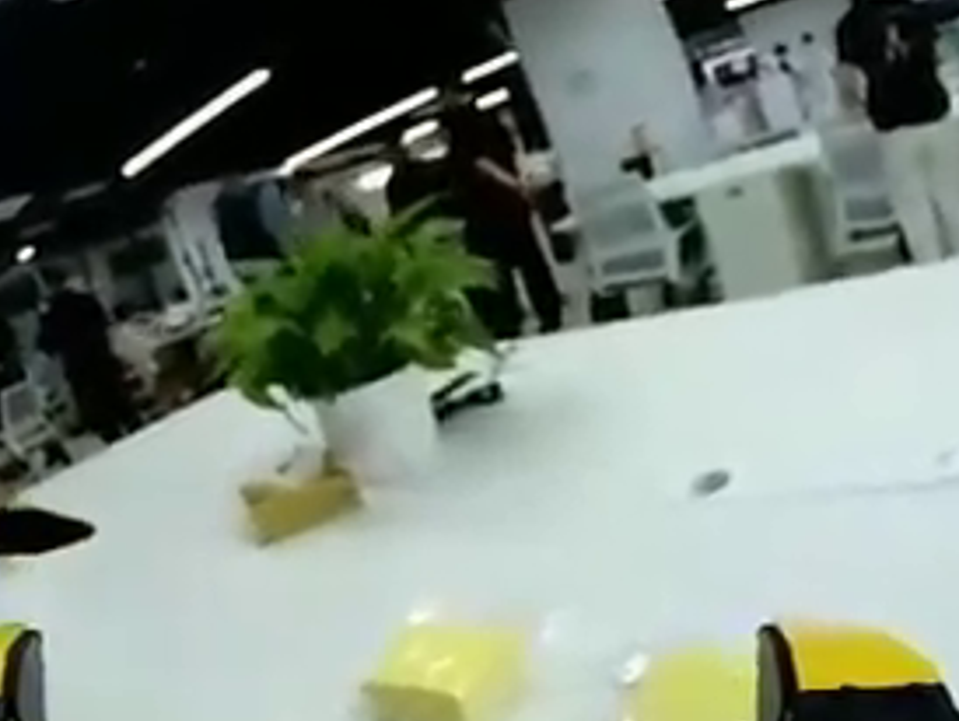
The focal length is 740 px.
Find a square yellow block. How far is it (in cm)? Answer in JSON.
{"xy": [442, 691], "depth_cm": 39.5}
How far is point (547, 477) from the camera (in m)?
0.749
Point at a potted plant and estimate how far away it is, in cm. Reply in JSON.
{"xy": [341, 334], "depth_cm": 81.7}
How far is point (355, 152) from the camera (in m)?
5.304
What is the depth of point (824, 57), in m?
5.165
